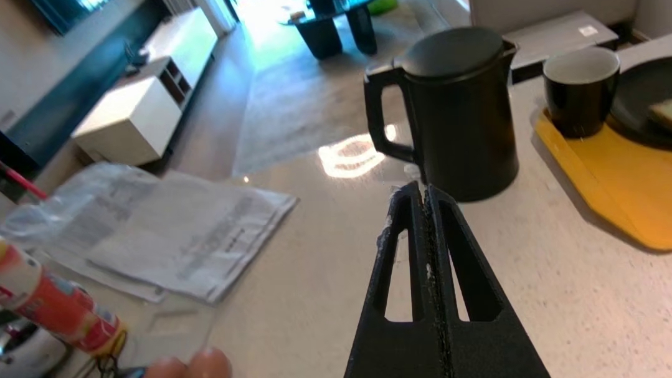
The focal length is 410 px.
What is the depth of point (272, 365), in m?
0.477
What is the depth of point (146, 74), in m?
2.917
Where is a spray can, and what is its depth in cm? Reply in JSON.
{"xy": [47, 296], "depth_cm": 48.6}
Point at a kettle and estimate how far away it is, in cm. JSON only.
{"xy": [458, 110], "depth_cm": 46.2}
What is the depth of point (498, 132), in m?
0.500
